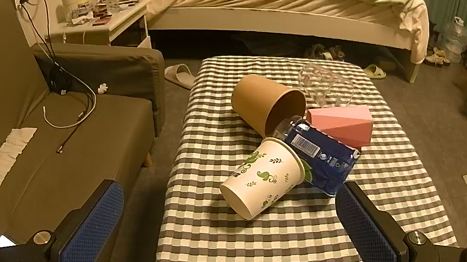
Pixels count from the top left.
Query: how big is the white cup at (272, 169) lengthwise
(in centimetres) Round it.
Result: close to 9 cm
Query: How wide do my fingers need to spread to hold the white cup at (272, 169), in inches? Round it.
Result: It measures about 2 in.
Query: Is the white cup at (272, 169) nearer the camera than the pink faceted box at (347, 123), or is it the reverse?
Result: The closer one is the white cup.
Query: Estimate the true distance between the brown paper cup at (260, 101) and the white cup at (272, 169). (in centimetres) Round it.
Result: I'd say 11 cm.
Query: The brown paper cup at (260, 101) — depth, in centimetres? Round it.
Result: I'd estimate 36 cm.
